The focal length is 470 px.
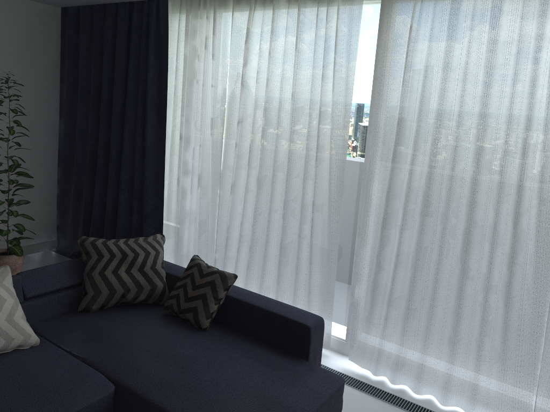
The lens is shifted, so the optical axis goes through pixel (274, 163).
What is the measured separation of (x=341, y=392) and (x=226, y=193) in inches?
72.0

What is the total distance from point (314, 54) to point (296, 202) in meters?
1.08

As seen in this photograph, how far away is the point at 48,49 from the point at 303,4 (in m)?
2.90

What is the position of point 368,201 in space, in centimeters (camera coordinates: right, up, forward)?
(61, -25, 310)

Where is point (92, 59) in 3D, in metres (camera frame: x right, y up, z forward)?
(-1.77, 1.01, 4.59)

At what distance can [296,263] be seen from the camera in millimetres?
3498

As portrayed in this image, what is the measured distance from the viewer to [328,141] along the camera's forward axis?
3.34 metres

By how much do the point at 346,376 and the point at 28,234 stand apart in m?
3.56

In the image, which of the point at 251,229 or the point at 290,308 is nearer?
the point at 290,308

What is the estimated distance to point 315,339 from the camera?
2761 millimetres

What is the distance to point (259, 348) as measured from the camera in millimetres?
2767

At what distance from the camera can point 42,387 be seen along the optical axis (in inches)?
88.4

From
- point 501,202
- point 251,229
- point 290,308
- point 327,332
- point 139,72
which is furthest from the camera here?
point 139,72

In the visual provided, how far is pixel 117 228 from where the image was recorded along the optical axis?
4478mm

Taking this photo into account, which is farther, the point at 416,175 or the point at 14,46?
the point at 14,46

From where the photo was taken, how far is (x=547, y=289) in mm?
2551

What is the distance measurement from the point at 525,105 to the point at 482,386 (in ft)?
5.36

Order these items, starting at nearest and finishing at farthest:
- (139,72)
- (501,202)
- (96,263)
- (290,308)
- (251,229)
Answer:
(501,202), (290,308), (96,263), (251,229), (139,72)

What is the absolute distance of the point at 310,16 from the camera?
3.37 m

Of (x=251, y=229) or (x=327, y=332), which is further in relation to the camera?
(x=251, y=229)

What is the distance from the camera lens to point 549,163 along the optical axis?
2525 mm

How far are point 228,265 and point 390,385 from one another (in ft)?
4.96

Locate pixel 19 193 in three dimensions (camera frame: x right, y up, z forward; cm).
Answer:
(-256, -30, 476)
